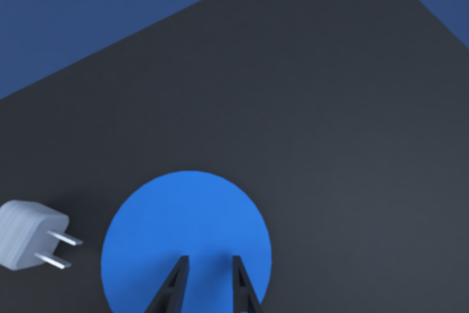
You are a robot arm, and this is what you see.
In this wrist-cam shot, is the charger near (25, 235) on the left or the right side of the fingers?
left
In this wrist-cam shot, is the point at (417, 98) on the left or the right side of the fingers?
right
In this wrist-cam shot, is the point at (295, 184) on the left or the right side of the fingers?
right
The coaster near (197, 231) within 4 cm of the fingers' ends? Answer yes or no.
yes
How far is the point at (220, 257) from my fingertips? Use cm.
0.8 cm
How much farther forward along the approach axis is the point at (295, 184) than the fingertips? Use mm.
31 mm
